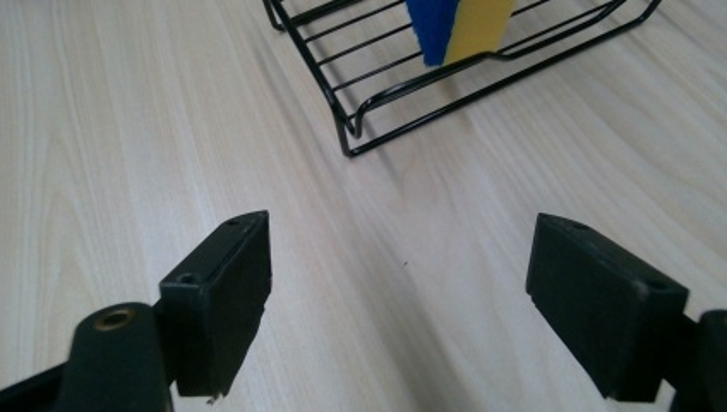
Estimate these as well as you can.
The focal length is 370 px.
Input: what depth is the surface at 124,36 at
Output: about 25.0 cm
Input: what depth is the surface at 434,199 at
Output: about 18.7 cm
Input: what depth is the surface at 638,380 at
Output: about 6.7 cm
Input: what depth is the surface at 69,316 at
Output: about 17.8 cm
